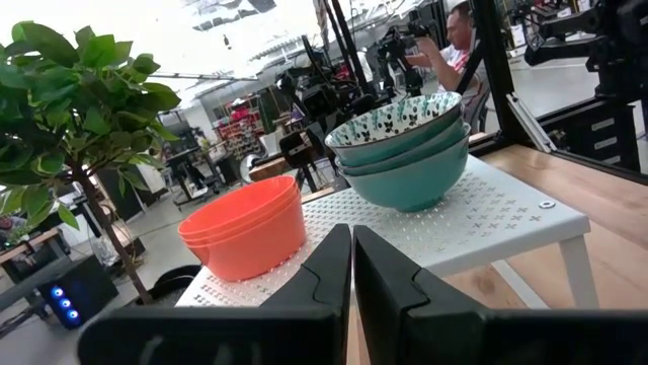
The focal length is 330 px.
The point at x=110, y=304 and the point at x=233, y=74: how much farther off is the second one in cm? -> 87.6
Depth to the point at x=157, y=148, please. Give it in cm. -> 39.2
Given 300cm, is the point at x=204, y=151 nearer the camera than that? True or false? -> false
